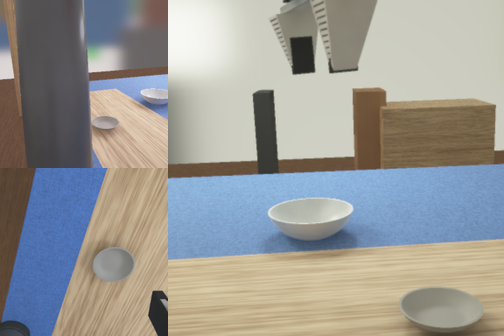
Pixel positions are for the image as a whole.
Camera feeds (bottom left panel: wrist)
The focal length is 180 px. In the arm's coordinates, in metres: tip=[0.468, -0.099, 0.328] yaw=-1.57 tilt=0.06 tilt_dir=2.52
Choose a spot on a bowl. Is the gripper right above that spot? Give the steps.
Bowl: at (113, 264)
Spot straight below the gripper: (77, 194)
Offset right in the picture ≈ 0.079 m
Offset up in the picture ≈ -0.150 m
Picture right, in the arm's axes = (cos(yaw), sin(yaw)) = (cos(-1.57), sin(-1.57)) = (0.001, -1.000)
Picture up, in the arm's axes = (-sin(yaw), cos(yaw)) = (1.000, 0.001)
Move = offset right × picture right + offset up × picture up = 0.079 × (0.001, -1.000) + (-0.150) × (1.000, 0.001) = (-0.150, -0.079) m
Goal = tip + move = (0.468, -0.099) + (-0.150, -0.079) = (0.318, -0.178) m
Distance to move = √((-0.150)² + (-0.079)²) = 0.170 m
Lined up (within 0.02 m)? 0.170 ≥ 0.02, so no
